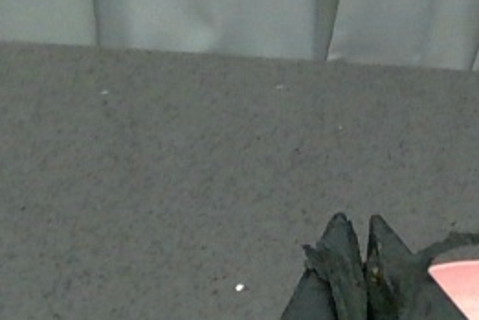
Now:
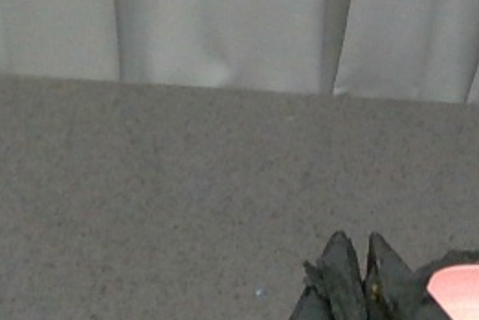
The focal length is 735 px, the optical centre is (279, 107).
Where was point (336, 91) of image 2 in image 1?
[331, 56]
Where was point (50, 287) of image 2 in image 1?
[10, 282]
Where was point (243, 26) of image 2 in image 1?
out of view
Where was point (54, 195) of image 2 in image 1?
[19, 176]
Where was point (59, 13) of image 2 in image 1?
out of view
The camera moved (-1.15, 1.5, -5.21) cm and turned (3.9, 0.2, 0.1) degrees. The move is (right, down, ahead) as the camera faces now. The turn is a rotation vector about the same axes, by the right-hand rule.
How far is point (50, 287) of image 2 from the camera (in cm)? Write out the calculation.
Match in image 1: (10, 282)
Lens distortion: small
Corrected for the turn = (10, 282) rotated by (-3.9, -0.2, -0.1) degrees = (2, 337)
Shift in y = 337 - 287 = 50 px
Pixels from centre = 337 - 107 = 230 px
Depth = (focal length × move down - pixels from centre × move ahead) / shift = (735 × 1.5 - 230 × (-5.21)) / 50 = (1102.5 - (-1198.3)) / 50 = 2300.8 / 50 = 46.0 cm
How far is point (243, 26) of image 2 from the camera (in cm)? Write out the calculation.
Match in image 1: out of view, so can't triangulate
Estimated depth ≈ 66.1 cm
